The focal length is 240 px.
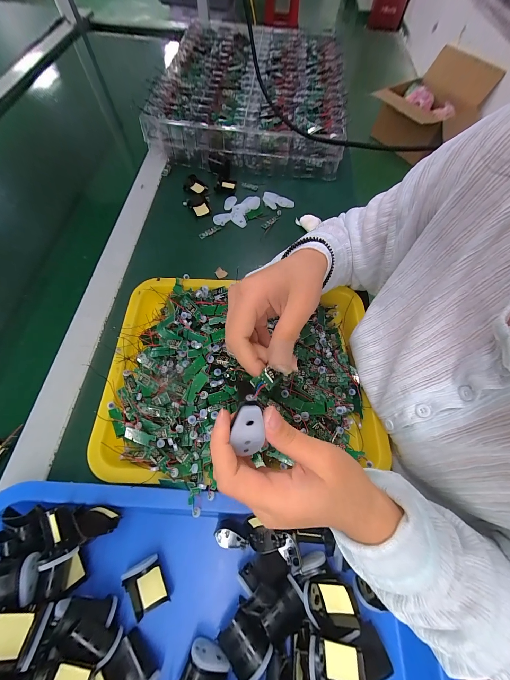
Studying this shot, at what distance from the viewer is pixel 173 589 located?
0.788 ft

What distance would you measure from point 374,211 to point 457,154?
8.7 centimetres

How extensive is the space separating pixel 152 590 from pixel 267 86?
0.911 m

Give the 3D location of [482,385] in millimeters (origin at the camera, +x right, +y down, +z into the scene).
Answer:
(170, 34, 181)

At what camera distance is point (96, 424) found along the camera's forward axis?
27.2cm

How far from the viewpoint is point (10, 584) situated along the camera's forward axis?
0.209 m

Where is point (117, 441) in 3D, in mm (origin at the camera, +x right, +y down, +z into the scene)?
(-158, 117, 280)

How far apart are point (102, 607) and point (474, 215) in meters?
0.456

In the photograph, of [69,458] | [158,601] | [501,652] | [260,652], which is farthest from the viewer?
[69,458]

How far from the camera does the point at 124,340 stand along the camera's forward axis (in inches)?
12.37

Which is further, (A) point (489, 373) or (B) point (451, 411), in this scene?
(B) point (451, 411)

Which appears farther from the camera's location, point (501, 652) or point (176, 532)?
point (176, 532)

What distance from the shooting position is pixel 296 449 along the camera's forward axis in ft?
0.499

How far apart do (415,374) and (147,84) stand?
713 mm

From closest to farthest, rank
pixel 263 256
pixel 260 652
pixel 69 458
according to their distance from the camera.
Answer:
1. pixel 260 652
2. pixel 69 458
3. pixel 263 256

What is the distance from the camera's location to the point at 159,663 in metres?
0.216

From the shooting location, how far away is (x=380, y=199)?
0.908 feet

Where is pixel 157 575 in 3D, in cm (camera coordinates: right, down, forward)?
(-9.8, 23.6, 24.3)

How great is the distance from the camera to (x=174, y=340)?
0.289 meters

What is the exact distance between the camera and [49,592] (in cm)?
21.8

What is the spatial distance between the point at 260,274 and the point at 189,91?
0.632 meters

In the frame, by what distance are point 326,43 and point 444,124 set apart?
1.471m
